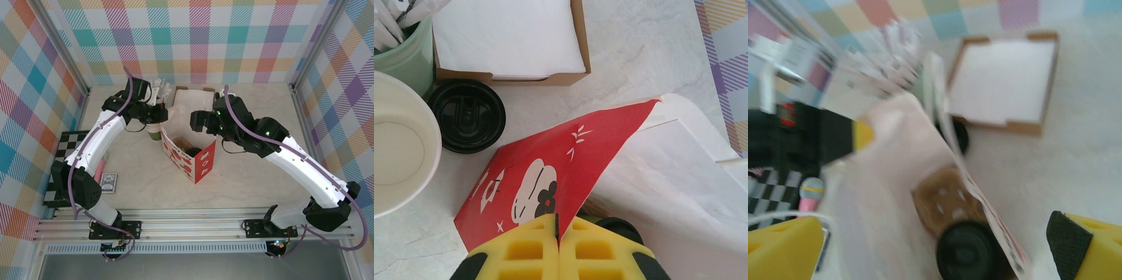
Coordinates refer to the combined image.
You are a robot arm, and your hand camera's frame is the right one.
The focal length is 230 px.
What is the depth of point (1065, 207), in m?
0.38
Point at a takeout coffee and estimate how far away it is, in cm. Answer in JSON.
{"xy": [967, 256], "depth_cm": 27.8}
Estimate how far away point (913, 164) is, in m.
0.38
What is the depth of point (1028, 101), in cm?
43.4
